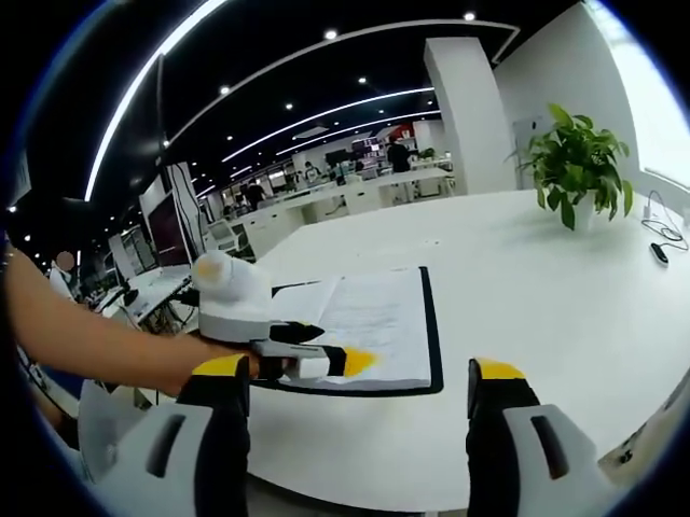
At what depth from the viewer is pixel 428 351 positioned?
0.894ft

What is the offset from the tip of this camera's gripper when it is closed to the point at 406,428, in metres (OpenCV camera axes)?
(0.052, 0.113, 0.067)

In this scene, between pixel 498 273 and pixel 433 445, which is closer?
pixel 433 445

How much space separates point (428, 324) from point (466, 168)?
8.666 feet

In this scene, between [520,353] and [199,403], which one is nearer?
[199,403]

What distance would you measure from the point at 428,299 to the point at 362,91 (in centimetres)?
524.9

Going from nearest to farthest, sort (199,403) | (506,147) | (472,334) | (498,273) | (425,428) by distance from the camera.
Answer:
(199,403)
(425,428)
(472,334)
(498,273)
(506,147)

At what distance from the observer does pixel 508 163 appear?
215.7cm

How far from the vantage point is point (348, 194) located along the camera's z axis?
2.473 m

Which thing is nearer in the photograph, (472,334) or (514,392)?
(514,392)

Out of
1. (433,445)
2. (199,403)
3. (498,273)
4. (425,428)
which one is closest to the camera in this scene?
(199,403)

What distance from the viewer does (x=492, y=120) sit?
1.951 metres

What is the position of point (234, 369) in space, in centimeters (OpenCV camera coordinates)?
(-7.3, 6.4, 11.4)

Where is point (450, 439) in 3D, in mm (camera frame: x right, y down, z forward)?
(97, 177, 163)

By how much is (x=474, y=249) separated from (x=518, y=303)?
232 mm

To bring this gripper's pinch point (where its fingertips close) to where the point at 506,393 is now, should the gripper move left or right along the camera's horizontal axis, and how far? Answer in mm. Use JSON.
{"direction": "right", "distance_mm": 83}

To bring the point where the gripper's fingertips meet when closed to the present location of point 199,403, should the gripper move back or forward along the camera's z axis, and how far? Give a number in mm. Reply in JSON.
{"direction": "back", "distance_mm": 45}

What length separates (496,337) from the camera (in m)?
0.262

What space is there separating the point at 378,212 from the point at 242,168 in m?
5.875

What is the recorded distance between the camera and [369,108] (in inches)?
198.38

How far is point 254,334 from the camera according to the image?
17.5cm

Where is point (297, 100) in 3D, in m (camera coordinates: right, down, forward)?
(-1.163, -3.343, 3.660)

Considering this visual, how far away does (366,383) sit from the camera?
0.832ft

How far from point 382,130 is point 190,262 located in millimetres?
6238

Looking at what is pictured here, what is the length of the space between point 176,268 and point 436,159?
535.9 centimetres

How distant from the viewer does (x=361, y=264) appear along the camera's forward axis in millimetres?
606

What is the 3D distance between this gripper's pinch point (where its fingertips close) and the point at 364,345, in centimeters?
19.6
